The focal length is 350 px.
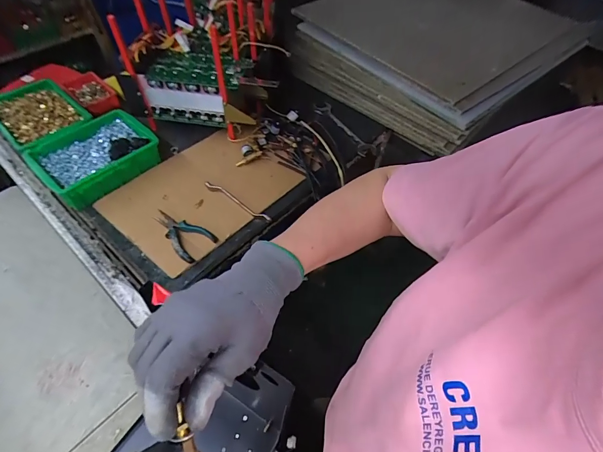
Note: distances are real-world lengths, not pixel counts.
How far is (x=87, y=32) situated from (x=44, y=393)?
159.0 cm

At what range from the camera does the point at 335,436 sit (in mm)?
371

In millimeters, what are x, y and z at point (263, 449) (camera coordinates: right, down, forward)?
(-58, 341, 538)

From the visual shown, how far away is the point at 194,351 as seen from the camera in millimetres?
220

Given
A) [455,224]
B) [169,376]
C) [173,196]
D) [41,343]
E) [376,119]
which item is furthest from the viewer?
[376,119]

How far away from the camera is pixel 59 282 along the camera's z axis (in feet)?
2.222

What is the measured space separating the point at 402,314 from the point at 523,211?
12.6 cm

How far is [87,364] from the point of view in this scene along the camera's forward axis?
599 mm

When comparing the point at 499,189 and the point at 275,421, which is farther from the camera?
the point at 275,421

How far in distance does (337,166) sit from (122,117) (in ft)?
1.701

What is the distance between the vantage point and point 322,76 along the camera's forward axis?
94.4 centimetres

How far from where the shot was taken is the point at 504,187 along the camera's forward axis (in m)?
0.251

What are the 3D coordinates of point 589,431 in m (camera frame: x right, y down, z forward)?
(0.122, 0.087, 0.149)

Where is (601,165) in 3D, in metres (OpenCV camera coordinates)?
(0.171, -0.035, 0.200)

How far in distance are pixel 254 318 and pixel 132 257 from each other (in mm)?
539

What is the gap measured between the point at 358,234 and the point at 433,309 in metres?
0.113

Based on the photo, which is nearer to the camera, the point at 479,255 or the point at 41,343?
the point at 479,255

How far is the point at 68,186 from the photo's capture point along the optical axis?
2.373 ft

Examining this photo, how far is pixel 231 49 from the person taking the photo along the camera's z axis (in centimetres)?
77.2

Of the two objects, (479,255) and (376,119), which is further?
(376,119)

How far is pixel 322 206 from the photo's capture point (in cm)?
36.6

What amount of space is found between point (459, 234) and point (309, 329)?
1168mm

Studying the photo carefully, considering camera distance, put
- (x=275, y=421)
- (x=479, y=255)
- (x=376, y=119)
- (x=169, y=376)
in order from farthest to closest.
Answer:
(x=376, y=119) → (x=275, y=421) → (x=479, y=255) → (x=169, y=376)
